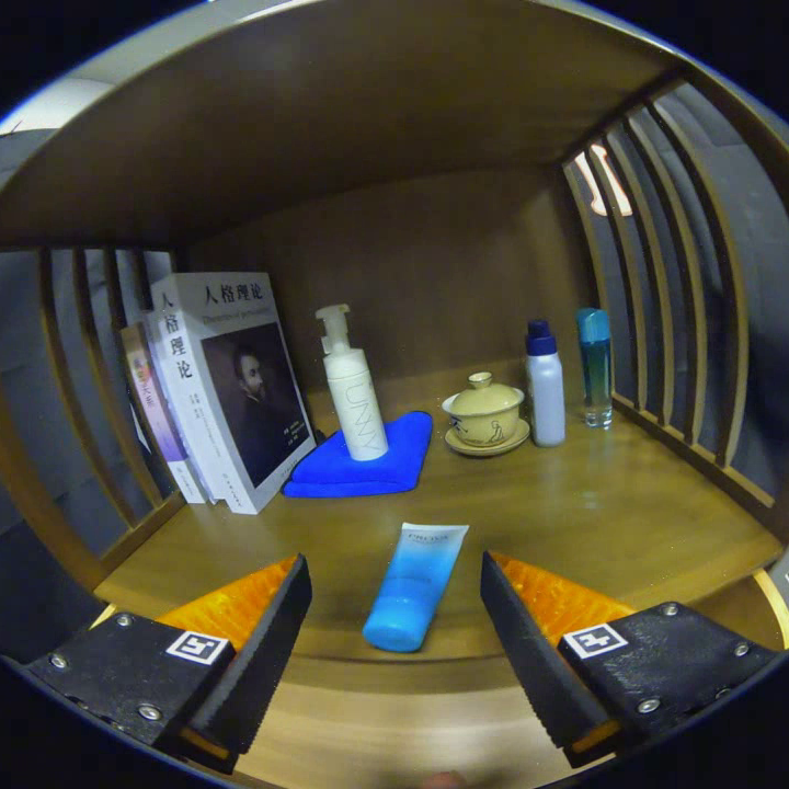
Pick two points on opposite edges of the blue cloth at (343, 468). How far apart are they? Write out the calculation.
True size ≈ 14.9 cm
Endpoints: (286, 484), (427, 446)
Size in the image = √((427 − 286)² + (484 − 446)²) = 146 px
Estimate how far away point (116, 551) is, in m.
0.243
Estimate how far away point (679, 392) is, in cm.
25.0
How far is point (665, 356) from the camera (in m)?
0.248
